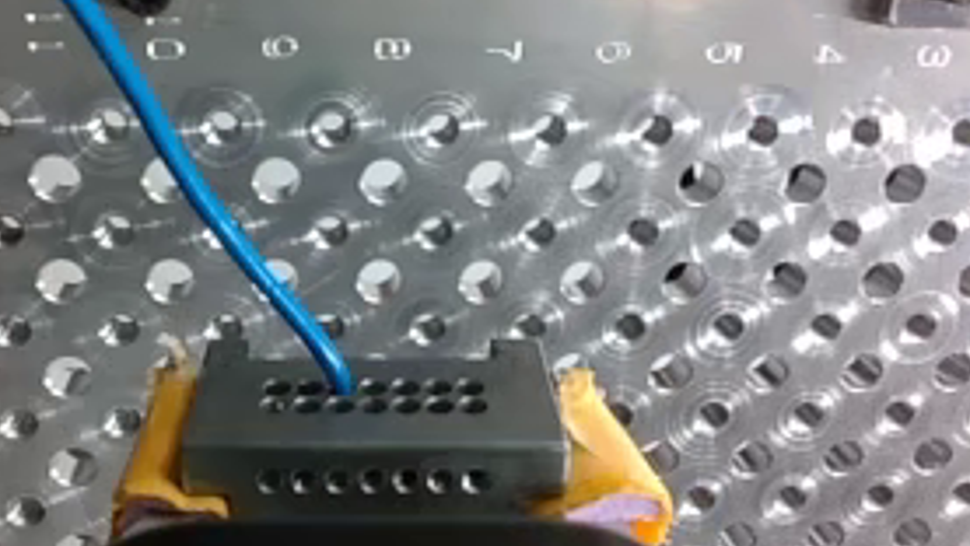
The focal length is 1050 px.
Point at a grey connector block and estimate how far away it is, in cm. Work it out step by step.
Location: (379, 414)
Endpoints: (183, 428), (558, 428)
Size in pixels = 558 - 183 = 375 px
Real size: about 4.0 cm
Depth = focal length * real size / size in pixels = 1050 * 4.0 / 375 = 11.2 cm
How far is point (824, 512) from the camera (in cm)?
22.9
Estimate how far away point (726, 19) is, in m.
0.190
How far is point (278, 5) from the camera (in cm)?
18.3
